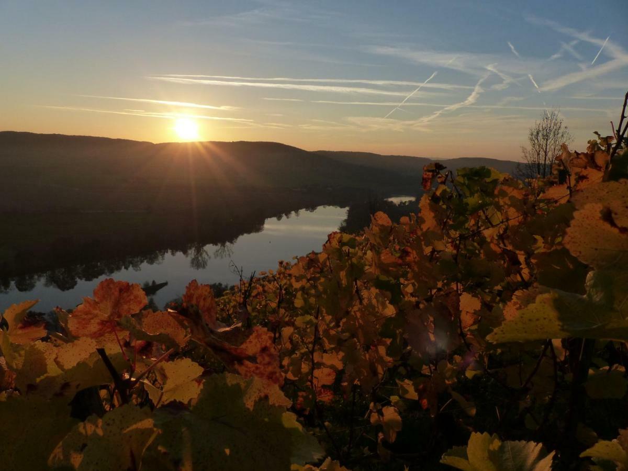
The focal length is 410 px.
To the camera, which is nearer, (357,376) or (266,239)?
(357,376)

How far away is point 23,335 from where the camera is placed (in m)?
0.79

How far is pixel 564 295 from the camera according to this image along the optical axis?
37 centimetres

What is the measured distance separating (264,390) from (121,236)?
4926cm

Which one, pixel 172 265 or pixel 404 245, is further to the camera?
pixel 172 265

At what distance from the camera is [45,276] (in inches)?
1309

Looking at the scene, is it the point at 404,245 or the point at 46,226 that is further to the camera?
the point at 46,226

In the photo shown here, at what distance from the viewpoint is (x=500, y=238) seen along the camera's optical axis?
1.94 meters

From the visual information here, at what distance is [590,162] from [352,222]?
36266 mm

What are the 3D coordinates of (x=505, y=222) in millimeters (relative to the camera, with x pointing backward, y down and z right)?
(-1842, -60, 859)

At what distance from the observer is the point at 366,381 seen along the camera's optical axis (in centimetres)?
192

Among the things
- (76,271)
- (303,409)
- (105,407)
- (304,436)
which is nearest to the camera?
(304,436)

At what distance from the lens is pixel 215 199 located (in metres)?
73.3

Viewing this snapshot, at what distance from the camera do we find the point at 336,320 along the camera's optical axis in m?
1.86

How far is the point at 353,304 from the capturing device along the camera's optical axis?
6.68 feet

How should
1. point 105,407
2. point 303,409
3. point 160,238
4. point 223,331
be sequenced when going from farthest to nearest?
point 160,238, point 303,409, point 105,407, point 223,331

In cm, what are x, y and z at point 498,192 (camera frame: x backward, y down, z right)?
(-183, -19, 83)

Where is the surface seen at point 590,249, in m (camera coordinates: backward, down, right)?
(-0.49, 0.02, 0.33)

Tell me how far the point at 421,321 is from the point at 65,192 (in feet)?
267

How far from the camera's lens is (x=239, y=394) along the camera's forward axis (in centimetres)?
47

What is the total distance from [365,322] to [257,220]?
58714 millimetres

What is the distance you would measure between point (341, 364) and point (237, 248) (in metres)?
42.4

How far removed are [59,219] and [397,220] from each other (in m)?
44.1
